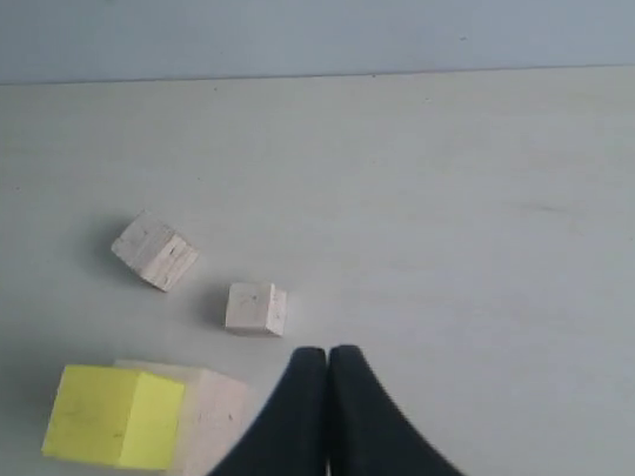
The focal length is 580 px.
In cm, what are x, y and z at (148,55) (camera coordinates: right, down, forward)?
(-18.5, -20.0, 63.8)

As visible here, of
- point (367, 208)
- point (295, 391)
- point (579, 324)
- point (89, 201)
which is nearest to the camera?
point (295, 391)

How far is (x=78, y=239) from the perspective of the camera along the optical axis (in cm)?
63.0

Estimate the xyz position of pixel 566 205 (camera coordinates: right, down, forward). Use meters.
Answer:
(0.203, -0.027, 0.474)

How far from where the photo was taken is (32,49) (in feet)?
2.210

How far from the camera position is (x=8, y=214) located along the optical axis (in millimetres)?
678

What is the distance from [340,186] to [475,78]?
0.163 meters

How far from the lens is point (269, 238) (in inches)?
21.75

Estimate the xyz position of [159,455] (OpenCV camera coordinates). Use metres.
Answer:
(-0.108, 0.148, 0.400)

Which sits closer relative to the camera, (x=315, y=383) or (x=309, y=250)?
(x=315, y=383)

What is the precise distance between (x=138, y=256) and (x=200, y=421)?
0.174 meters

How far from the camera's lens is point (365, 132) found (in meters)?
0.563

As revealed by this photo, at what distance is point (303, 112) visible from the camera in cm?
59.6

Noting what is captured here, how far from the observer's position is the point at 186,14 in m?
0.557

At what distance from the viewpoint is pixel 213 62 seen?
0.626m

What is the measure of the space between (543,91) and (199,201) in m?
0.346

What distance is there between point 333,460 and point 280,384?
0.017 m

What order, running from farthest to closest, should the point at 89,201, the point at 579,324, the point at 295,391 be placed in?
the point at 89,201
the point at 579,324
the point at 295,391

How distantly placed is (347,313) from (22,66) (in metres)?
0.519

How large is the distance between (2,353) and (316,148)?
1.257ft

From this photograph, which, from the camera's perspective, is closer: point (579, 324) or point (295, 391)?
point (295, 391)

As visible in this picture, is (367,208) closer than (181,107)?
Yes

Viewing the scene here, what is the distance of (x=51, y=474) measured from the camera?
53.2 centimetres
